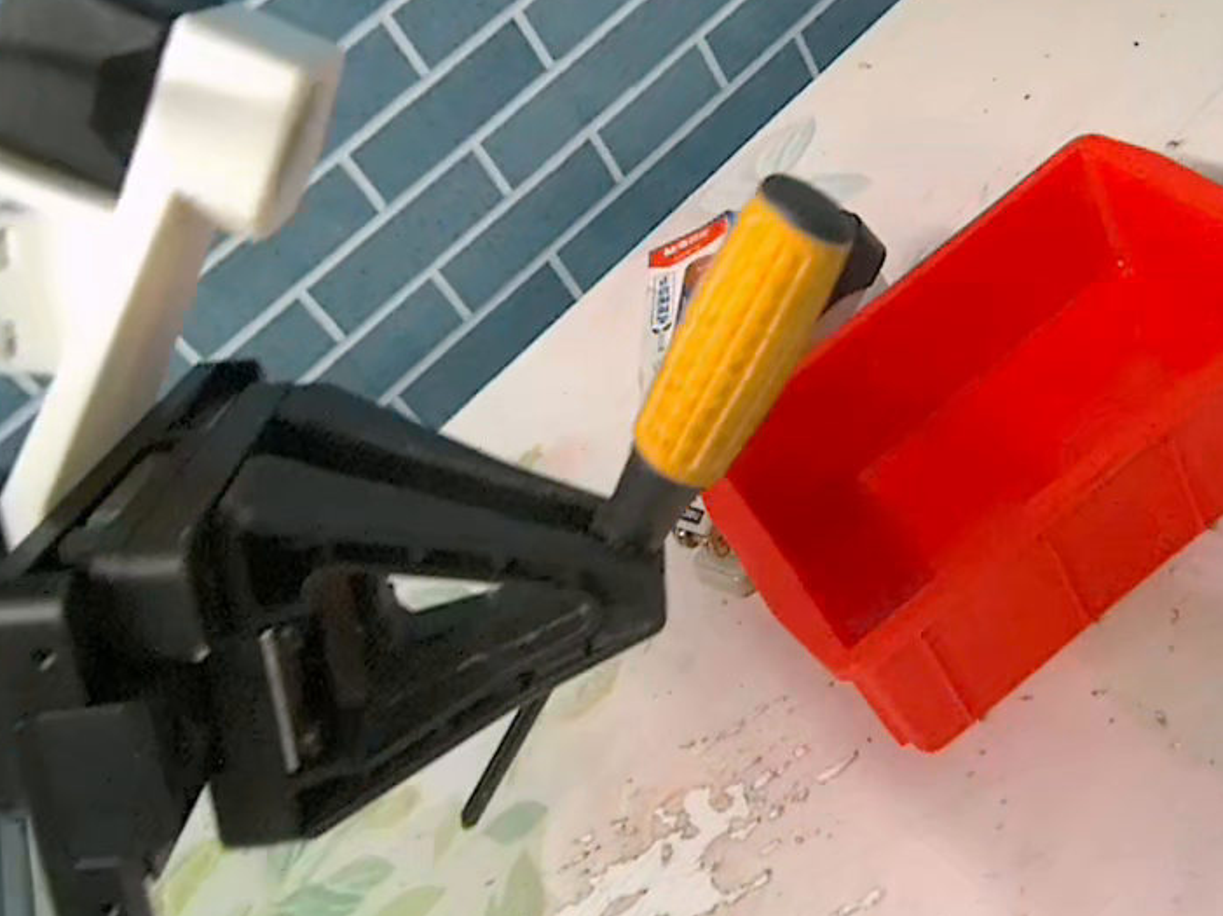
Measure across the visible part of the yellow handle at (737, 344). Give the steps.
Actual span ~ 5.7 cm
Edge pixels: (664, 476), (821, 195)
Span in pixels = sqrt((821 - 664)**2 + (476 - 195)**2) = 322 px
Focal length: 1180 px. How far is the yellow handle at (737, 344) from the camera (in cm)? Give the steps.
Depth = focal length * actual span / span in pixels = 1180 * 5.7 / 322 = 20.9 cm
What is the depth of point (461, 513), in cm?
21.2
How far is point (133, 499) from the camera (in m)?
0.191
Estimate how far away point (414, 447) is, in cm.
21.2
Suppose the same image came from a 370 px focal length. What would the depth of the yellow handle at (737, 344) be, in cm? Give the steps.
Depth = focal length * actual span / span in pixels = 370 * 5.7 / 322 = 6.5 cm
